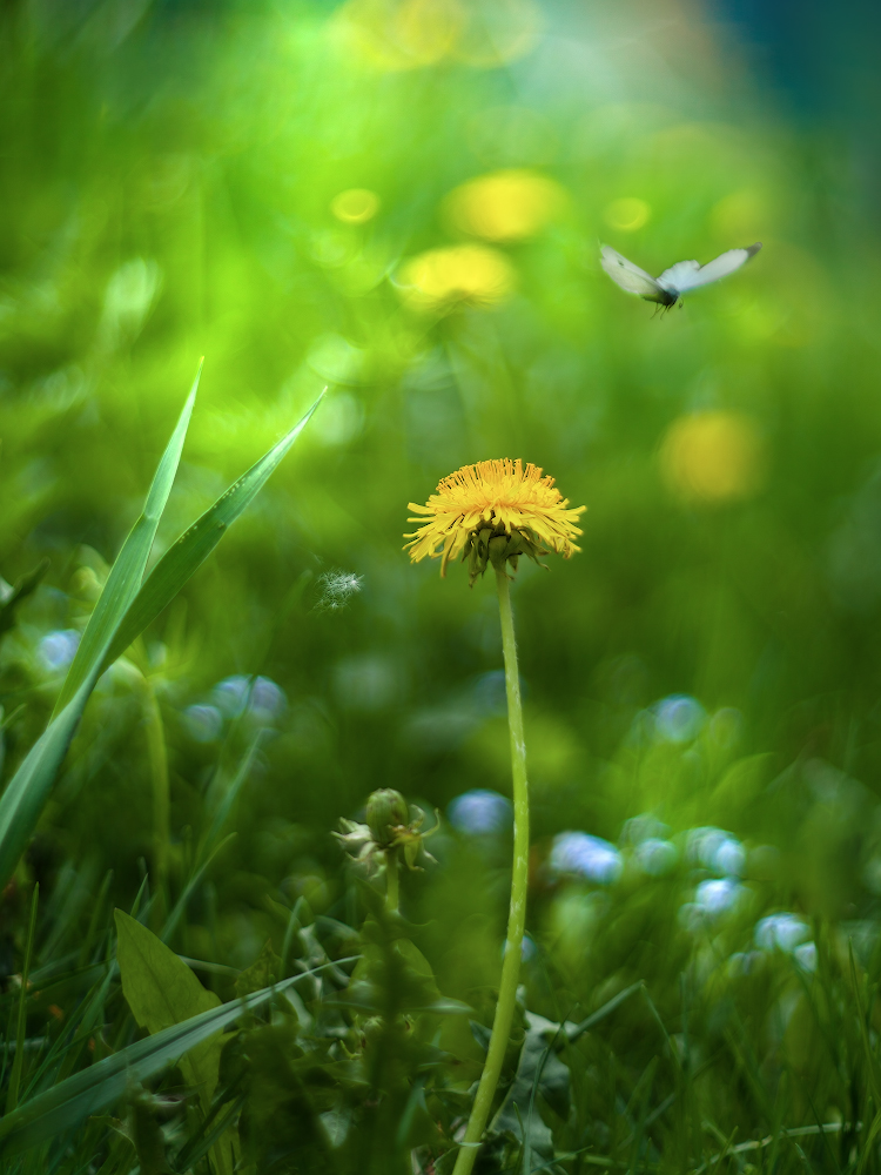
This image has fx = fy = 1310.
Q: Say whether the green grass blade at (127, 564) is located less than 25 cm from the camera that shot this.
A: no
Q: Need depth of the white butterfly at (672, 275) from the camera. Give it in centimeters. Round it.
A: 36 cm
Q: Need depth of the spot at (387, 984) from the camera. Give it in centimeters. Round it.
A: 30 cm
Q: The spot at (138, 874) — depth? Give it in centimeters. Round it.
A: 51 cm
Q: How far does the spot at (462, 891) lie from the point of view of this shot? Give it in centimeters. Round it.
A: 48 cm
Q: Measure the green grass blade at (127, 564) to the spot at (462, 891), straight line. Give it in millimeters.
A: 212 mm
